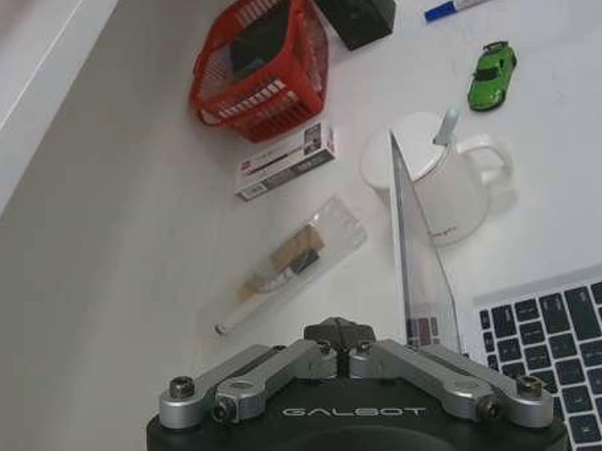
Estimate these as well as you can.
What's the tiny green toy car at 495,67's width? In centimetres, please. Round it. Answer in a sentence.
Side to side, the width of the tiny green toy car at 495,67 is about 4 cm.
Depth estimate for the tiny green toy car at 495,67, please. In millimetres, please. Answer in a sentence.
Measured from the camera, the tiny green toy car at 495,67 is 543 mm away.
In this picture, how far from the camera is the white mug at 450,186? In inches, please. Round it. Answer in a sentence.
From the viewpoint of this photo, the white mug at 450,186 is 17 in away.
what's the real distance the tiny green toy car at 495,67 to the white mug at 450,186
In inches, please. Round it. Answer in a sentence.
The segment joining the tiny green toy car at 495,67 and the white mug at 450,186 has a length of 7 in.
